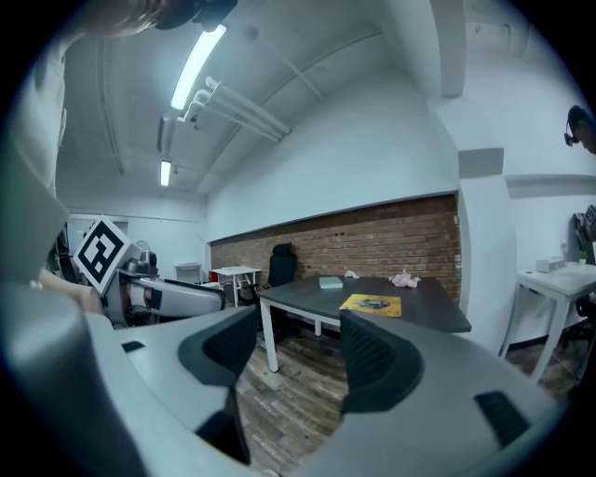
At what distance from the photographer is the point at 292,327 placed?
1708 mm

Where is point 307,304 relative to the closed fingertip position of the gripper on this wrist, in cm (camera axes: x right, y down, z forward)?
(5.4, 31.7, 65.2)

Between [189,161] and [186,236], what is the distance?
223.0 centimetres

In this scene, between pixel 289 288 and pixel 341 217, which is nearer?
pixel 289 288

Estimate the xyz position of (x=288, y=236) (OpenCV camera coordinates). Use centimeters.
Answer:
(-15.5, -4.4, 192.1)

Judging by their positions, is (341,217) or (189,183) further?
(189,183)

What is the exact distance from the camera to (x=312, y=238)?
1673 millimetres

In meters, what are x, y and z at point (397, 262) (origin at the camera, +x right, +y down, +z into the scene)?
(0.860, 0.202, 1.085)

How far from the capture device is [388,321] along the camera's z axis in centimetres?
6.4

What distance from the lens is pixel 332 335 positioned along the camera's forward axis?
1.431 m

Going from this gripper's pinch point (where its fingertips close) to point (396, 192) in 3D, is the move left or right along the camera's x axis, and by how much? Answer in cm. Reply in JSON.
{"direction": "right", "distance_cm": 80.6}

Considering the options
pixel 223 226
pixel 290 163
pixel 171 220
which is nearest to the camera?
pixel 290 163

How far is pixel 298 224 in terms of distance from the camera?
1.814 metres

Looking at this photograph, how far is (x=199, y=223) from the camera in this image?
402.1 cm

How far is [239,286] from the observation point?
79.46 inches

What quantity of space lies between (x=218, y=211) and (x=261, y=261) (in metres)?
2.185

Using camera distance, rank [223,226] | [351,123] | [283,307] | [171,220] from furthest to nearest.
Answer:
1. [171,220]
2. [223,226]
3. [351,123]
4. [283,307]

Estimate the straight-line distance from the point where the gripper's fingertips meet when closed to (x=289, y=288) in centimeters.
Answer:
106.5

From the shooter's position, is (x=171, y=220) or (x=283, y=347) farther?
(x=171, y=220)

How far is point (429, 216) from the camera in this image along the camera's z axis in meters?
0.921

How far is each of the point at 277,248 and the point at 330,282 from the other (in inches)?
38.18

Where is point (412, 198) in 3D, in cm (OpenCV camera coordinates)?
(93.5, -33.7, 96.1)

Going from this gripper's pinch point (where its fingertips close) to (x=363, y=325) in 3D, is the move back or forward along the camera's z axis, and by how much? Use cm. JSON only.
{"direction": "back", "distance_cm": 3.7}

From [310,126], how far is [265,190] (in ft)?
3.684

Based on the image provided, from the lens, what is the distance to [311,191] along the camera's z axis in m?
1.534

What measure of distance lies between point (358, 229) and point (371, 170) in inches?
22.67

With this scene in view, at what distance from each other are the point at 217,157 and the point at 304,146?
225.0 centimetres
